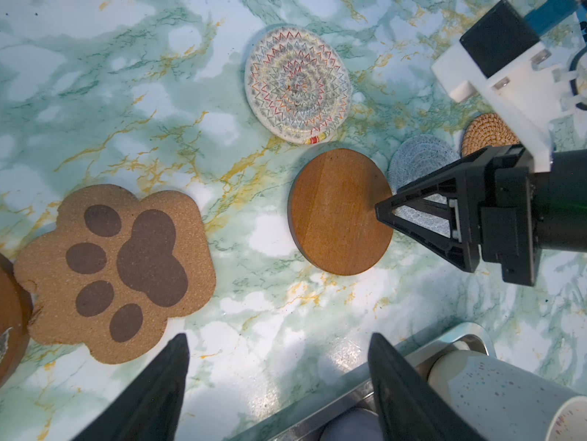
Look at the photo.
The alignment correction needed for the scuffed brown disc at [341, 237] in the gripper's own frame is 62 millimetres right and 37 millimetres down.
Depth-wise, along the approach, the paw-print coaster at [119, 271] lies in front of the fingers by 78 millimetres.
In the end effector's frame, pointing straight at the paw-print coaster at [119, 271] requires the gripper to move down.
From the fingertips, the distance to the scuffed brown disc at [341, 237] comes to 146 millimetres.
